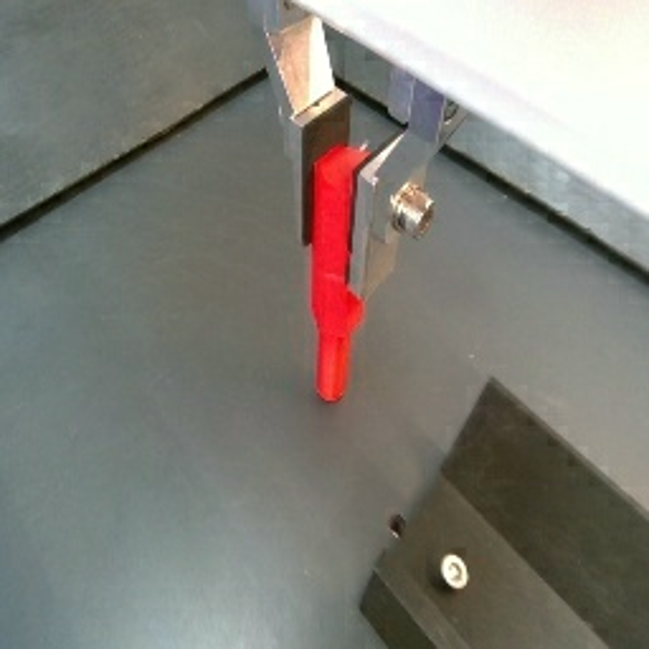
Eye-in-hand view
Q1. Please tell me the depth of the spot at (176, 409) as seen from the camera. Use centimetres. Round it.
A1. It's about 20 centimetres away.

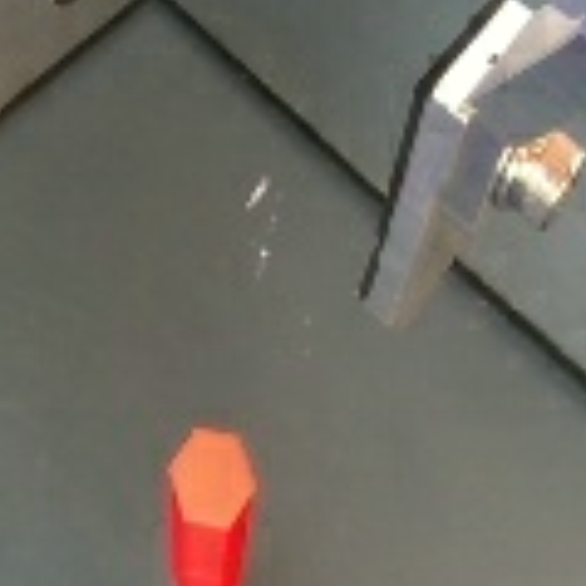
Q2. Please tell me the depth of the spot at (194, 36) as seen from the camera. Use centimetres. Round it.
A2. It's about 42 centimetres away.

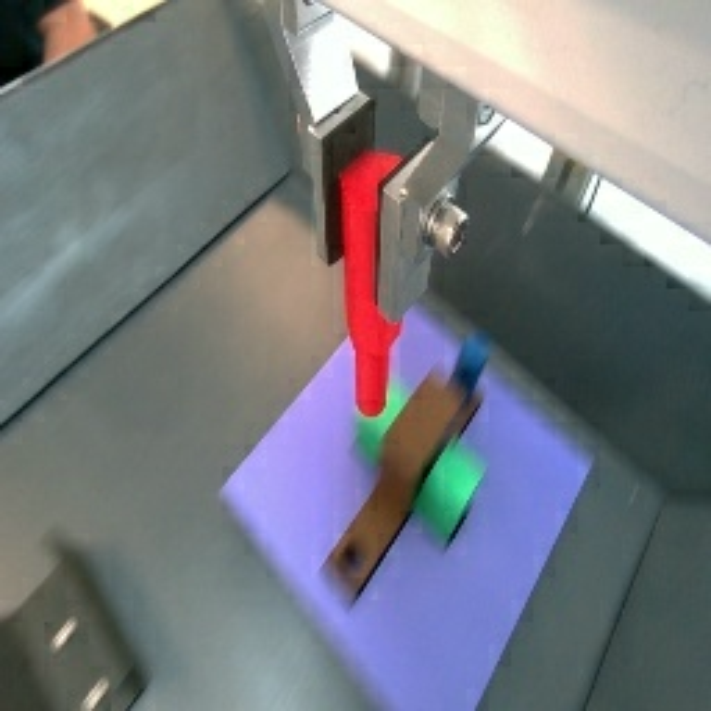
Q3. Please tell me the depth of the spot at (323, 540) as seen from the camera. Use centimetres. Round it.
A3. It's about 35 centimetres away.

